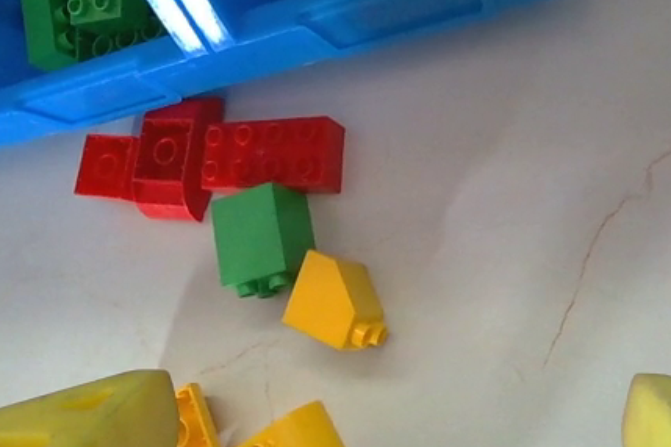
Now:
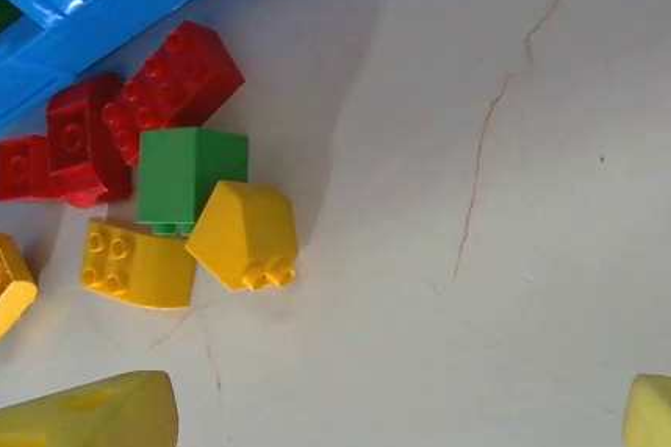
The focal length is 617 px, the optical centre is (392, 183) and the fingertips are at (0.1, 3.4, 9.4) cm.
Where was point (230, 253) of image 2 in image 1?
[329, 310]
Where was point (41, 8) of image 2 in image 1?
[191, 39]
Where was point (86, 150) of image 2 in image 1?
[180, 169]
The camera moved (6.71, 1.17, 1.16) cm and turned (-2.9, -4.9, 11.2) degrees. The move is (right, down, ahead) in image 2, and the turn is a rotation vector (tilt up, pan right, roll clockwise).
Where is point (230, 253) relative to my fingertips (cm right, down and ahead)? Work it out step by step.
Match in image 1: (329, 310)
Lens distortion: small
Corrected for the turn = (329, 310) rotated by (2.9, 4.9, -11.2) degrees = (404, 282)
Parallax in x = 404 - 230 = 174 px
Pixels from centre = 404 - 392 = 12 px
Depth = (focal length * move right - pixels from centre * move ahead) / parallax = (617 * 6.71 - 12 * 1.16) / 174 = (4140.07 - 13.92) / 174 = 4126.15 / 174 = 23.7 cm
Right of the camera = (x - centre x) * depth / focal length = (230 - 392) * 23.7 / 617 = -6.2 cm
Down from the camera = (y - centre y) * depth / focal length = (253 - 183) * 23.7 / 617 = 2.7 cm
Offset = (right, down, depth) - fingertips = (-6.2, 2.7, 23.7) - (0.1, 3.4, 9.4) = (-6.3, -0.7, 14.3) cm
Would the fingertips close on that exact spot? no
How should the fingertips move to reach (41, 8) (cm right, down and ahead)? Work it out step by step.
Match in image 1: (191, 39)
Lens distortion: small
Corrected for the turn = (191, 39) rotated by (2.9, 4.9, -11.2) degrees = (219, 46)
Parallax in x = 219 - 41 = 178 px
Pixels from centre = 219 - 392 = -173 px
Depth = (focal length * move right - pixels from centre * move ahead) / parallax = (617 * 6.71 - (-173) * 1.16) / 178 = (4140.07 - (-200.68)) / 178 = 4340.75 / 178 = 24.4 cm
Right of the camera ~ -14.1 cm
Down from the camera ~ -7.0 cm
Offset = (right, down, depth) - fingertips = (-14.1, -7.0, 24.4) - (0.1, 3.4, 9.4) = (-14.2, -10.4, 15.0) cm
Would the fingertips close on that exact spot? no
